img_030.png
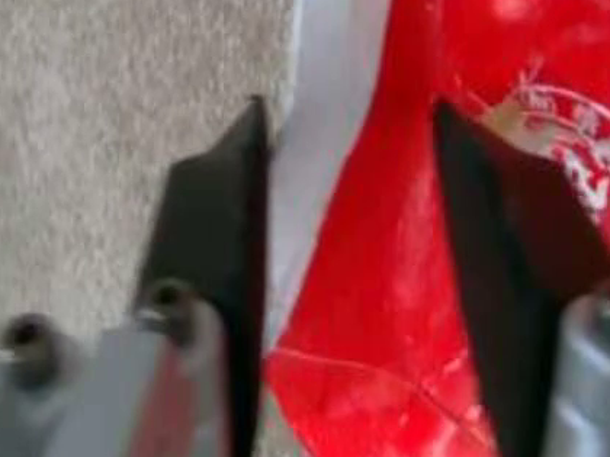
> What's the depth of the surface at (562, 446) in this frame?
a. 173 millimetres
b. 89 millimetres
b.
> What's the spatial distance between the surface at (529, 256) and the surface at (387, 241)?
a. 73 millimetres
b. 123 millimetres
a.
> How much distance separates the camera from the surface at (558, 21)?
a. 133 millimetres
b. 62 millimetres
a.
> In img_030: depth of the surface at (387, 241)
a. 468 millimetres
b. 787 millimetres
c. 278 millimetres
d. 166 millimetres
d.
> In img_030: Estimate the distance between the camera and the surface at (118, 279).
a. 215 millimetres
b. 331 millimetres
b.
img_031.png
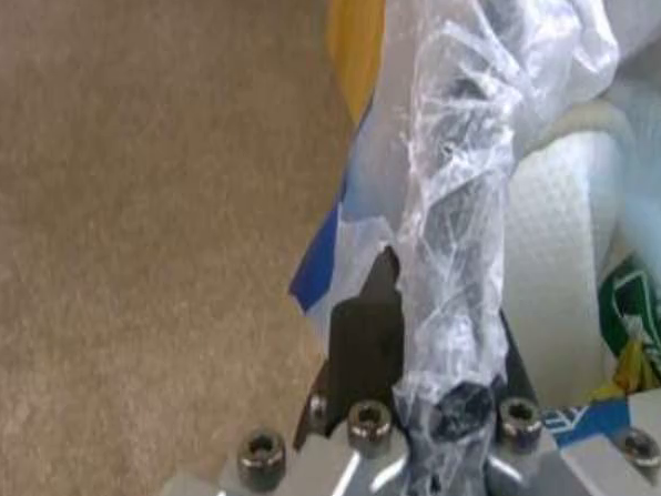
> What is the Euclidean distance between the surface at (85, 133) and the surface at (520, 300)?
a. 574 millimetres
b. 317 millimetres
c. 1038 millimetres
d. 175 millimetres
a.
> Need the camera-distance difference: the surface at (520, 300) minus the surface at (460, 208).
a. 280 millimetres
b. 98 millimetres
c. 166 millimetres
b.
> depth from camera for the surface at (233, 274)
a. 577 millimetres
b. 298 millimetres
a.
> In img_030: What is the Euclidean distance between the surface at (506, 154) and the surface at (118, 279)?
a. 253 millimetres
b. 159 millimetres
a.
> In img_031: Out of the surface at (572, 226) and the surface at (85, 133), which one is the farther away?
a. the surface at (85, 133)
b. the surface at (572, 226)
a.
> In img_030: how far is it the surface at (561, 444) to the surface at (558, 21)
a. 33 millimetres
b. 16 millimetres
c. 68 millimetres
c.
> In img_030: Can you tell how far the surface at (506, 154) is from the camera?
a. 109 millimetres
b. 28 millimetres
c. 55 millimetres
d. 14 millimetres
a.
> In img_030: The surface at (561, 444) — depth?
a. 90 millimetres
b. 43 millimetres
a.
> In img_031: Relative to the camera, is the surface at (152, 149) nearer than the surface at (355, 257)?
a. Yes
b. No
b.
